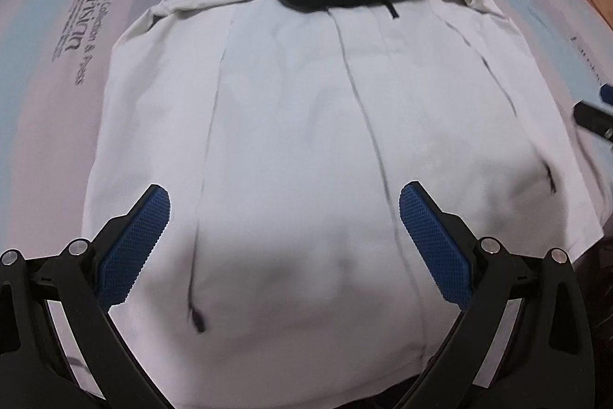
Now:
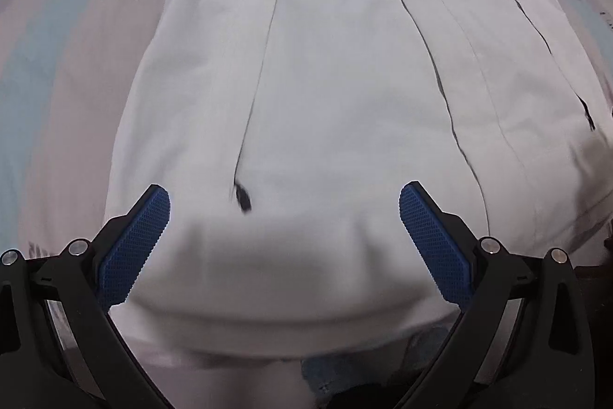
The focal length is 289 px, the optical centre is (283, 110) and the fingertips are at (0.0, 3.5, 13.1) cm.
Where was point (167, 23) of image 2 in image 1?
[105, 132]
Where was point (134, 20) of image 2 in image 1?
[76, 115]
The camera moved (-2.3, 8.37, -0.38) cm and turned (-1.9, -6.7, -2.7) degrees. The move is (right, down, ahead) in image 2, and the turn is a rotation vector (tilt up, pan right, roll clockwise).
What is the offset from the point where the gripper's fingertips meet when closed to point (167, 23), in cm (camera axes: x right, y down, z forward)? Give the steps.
In image 1: (105, 132)
Lens distortion: too large to triangulate
Estimated depth ≈ 22.7 cm
Right of the camera ≈ -10.0 cm
Down from the camera ≈ -7.5 cm
From the fingertips = (right, down, depth) - fingertips = (-10.0, -7.5, 22.7) - (0.0, 3.5, 13.1) = (-10.0, -11.0, 9.6) cm
Would the fingertips close on that exact spot? no
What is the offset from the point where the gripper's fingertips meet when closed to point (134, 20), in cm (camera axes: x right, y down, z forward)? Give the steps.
In image 1: (76, 115)
Lens distortion: too large to triangulate
Estimated depth ≈ 27.1 cm
Right of the camera ≈ -16.1 cm
Down from the camera ≈ -9.6 cm
From the fingertips = (right, down, depth) - fingertips = (-16.1, -9.6, 27.1) - (0.0, 3.5, 13.1) = (-16.1, -13.1, 14.0) cm
Would the fingertips close on that exact spot? no
